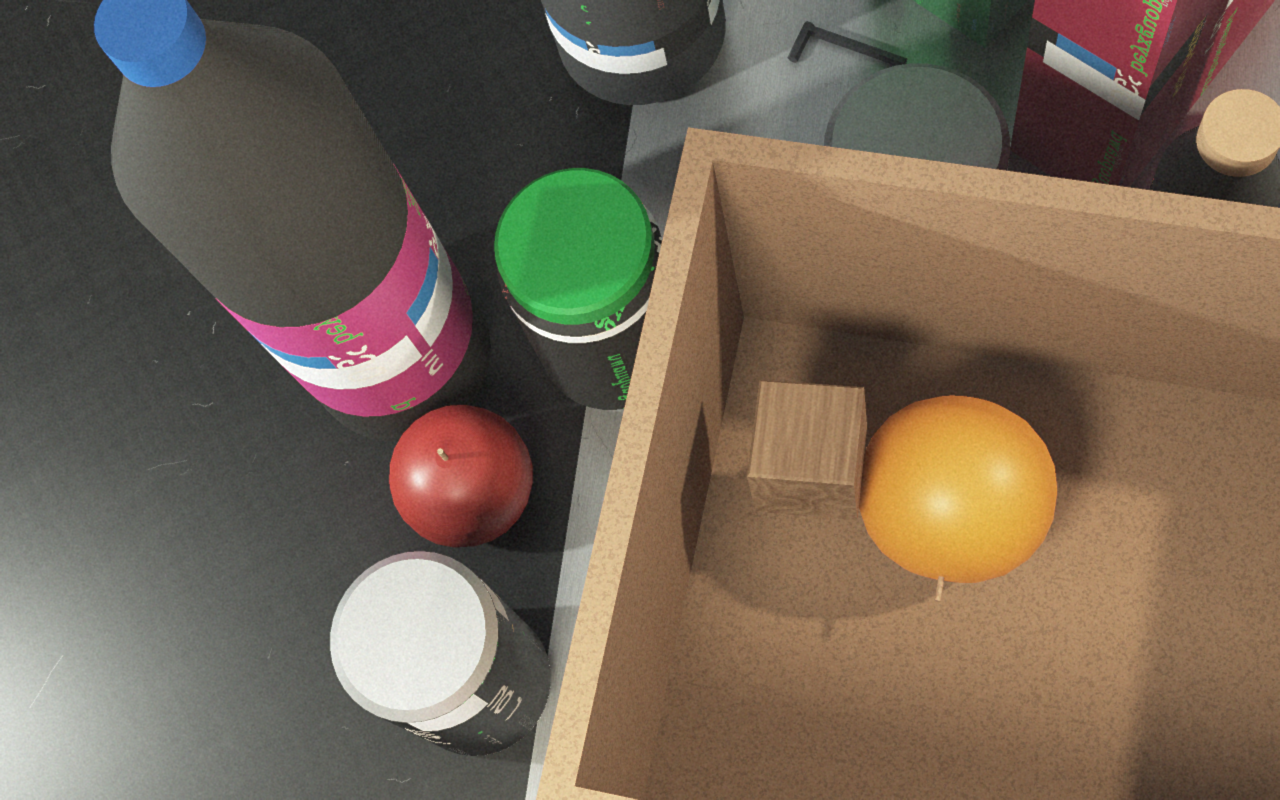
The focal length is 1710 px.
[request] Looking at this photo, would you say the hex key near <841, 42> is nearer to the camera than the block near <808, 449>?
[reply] no
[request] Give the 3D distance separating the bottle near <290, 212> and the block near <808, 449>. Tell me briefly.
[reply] It's about 22.5 centimetres.
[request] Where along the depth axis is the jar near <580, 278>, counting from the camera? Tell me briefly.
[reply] 68.5 centimetres, roughly.
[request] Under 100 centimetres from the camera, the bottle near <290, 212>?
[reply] yes
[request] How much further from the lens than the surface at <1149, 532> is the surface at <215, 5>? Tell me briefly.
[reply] I'd say 15.2 centimetres.
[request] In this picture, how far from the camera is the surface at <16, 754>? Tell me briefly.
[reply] That's 78.5 centimetres.
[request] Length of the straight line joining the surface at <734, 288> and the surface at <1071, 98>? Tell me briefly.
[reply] Somewhere around 16.5 centimetres.
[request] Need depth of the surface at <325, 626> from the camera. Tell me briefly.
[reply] Looks like 78.5 centimetres.
